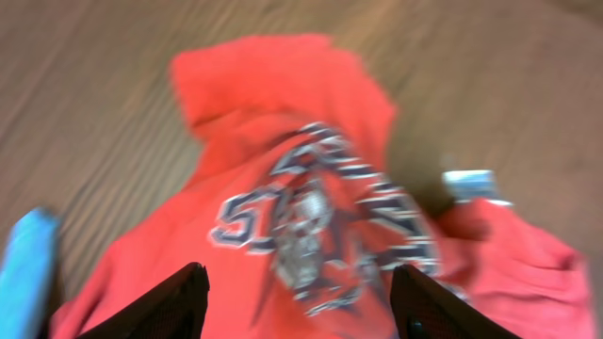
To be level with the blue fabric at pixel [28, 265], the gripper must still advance 115 mm.
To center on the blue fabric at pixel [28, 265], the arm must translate left.
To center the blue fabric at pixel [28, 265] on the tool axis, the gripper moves 217 mm to the left and 100 mm down.
